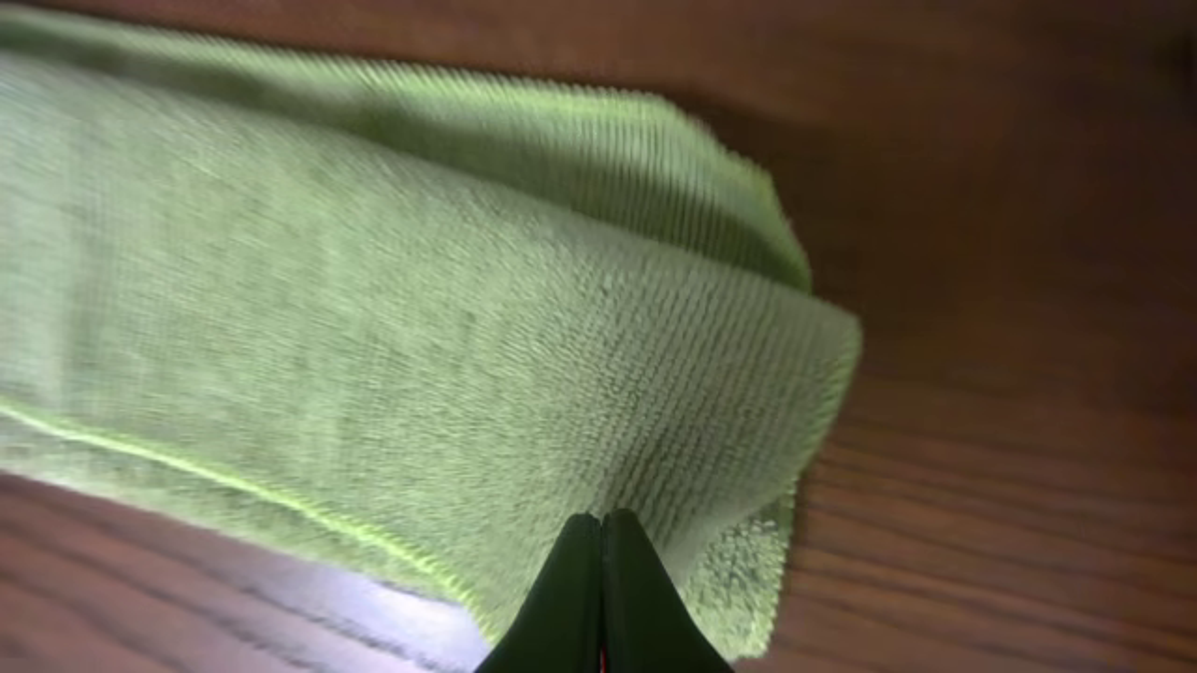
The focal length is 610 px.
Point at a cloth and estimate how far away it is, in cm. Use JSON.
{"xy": [414, 318], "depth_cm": 12.7}
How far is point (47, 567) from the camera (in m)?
0.167
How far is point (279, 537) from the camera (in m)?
0.148
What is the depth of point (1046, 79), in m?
0.126
